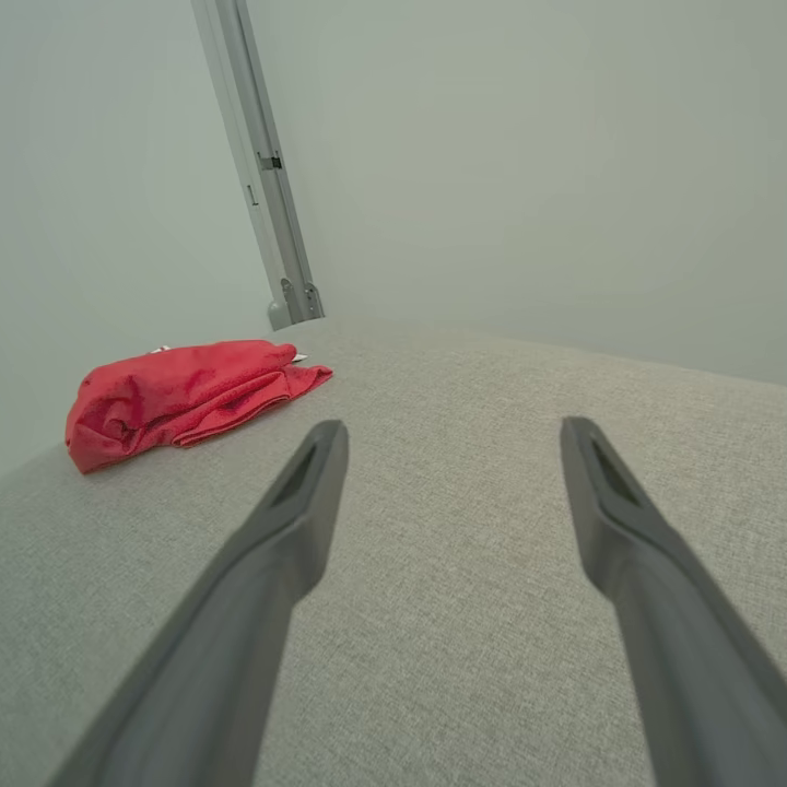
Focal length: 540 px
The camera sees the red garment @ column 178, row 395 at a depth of 42.2 cm.
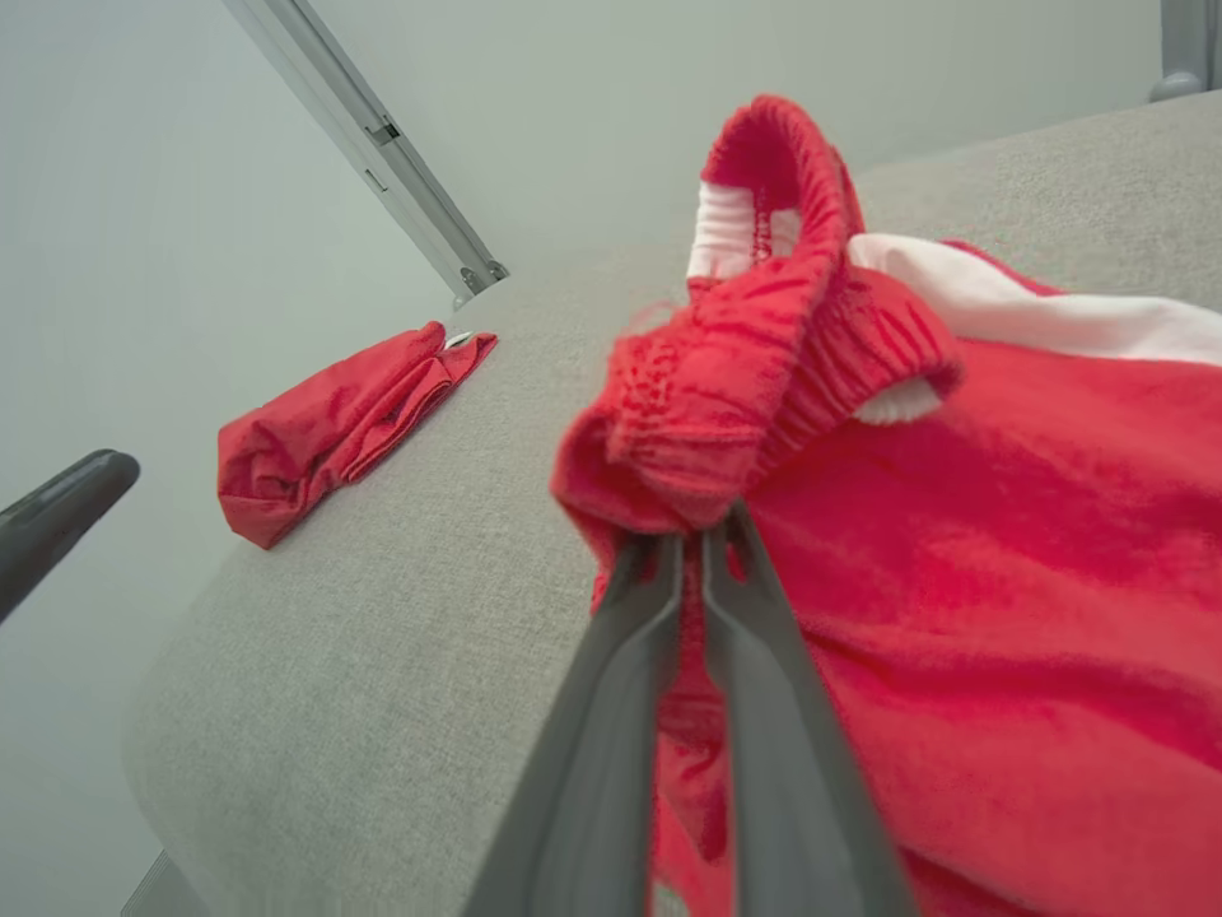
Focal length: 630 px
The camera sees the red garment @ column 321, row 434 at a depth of 40.3 cm.
